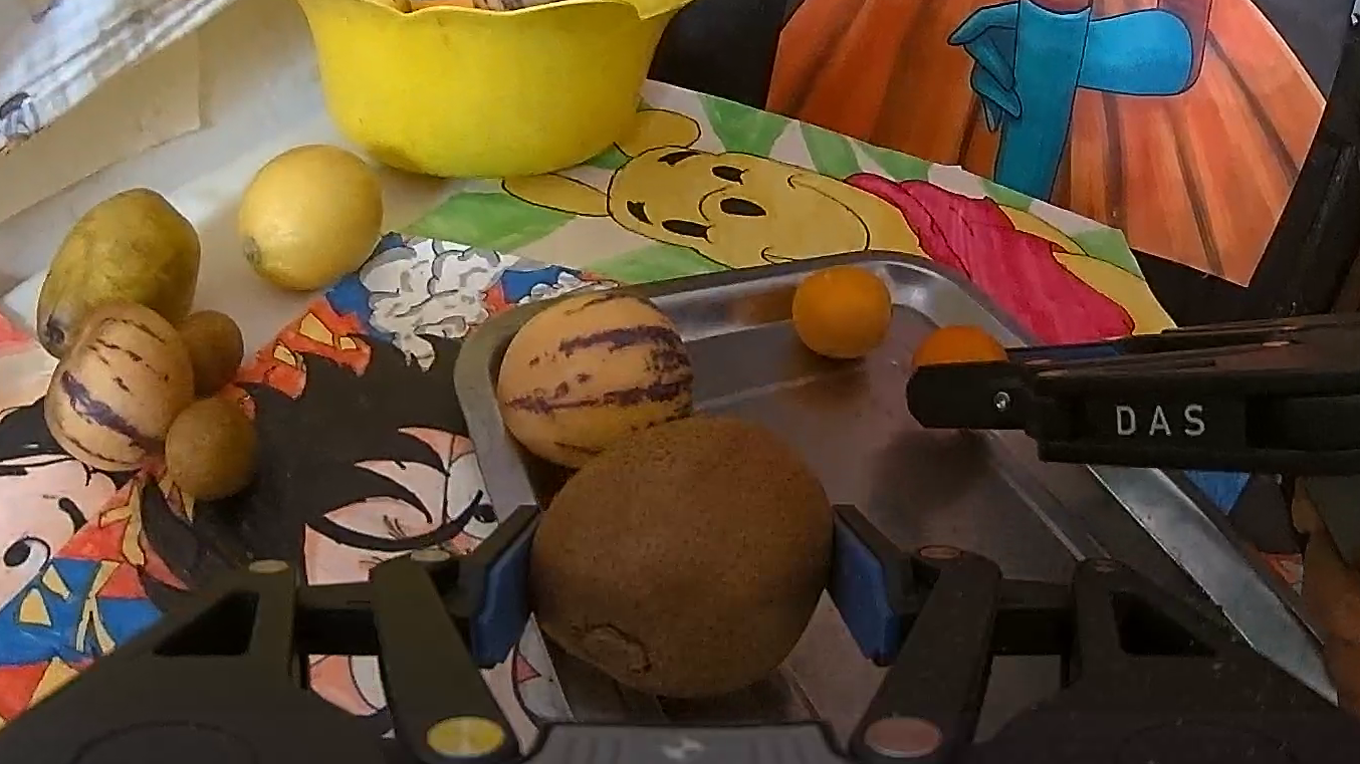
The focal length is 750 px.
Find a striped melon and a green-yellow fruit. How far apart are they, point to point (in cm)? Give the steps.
Striped melon: at (593, 376), depth ≈ 18.1 cm
Green-yellow fruit: at (123, 261), depth ≈ 18.7 cm
Difference in the image plane ≈ 16.0 cm
Depth difference = 18.7 − 18.1 = 0.6 cm
Total distance = √(difference in the image plane² + depth difference²) = √(16.0² + 0.6²) = 16.0 cm
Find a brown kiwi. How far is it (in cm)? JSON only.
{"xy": [679, 553], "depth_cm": 11.5}
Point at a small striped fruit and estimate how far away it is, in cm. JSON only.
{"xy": [119, 384], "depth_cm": 15.1}
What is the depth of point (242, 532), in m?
0.17
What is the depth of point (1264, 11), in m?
0.52
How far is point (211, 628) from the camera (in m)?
0.07
